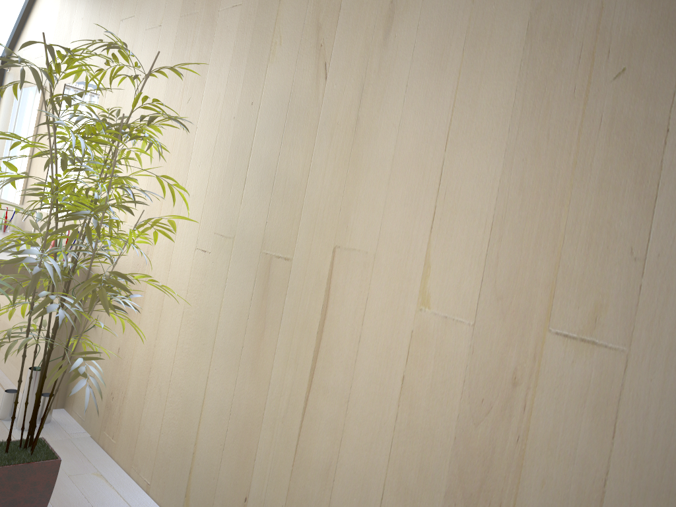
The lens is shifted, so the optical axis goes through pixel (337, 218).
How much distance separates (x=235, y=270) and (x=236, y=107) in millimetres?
665

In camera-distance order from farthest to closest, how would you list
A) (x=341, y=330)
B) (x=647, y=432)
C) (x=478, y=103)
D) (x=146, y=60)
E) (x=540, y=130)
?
(x=146, y=60)
(x=341, y=330)
(x=478, y=103)
(x=540, y=130)
(x=647, y=432)

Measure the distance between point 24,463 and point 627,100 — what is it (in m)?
2.09

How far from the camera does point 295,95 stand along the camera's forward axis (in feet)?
6.92

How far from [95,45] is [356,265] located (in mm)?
2699

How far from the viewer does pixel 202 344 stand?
230cm

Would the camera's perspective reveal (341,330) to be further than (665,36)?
Yes

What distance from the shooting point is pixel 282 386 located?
1931 millimetres

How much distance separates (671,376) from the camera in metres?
1.14

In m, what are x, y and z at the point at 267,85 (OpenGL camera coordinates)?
(-0.27, 0.51, -2.25)

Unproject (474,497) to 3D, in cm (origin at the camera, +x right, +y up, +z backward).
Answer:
(33, -66, -139)

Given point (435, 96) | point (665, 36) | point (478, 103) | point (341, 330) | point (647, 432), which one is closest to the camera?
point (647, 432)

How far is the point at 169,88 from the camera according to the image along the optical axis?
2818 mm

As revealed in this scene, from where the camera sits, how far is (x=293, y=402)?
1.88 m

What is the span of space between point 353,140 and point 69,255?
2.07m

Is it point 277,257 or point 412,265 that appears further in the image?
point 277,257

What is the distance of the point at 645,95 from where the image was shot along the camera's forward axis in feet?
4.09

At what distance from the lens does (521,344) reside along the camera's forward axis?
4.47ft

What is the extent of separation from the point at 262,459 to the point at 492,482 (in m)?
0.87

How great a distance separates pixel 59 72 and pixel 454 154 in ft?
3.97

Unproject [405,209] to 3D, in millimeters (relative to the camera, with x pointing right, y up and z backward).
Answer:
(193, 25, -1670)

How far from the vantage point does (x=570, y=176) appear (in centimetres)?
134

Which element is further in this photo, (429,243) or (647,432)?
(429,243)
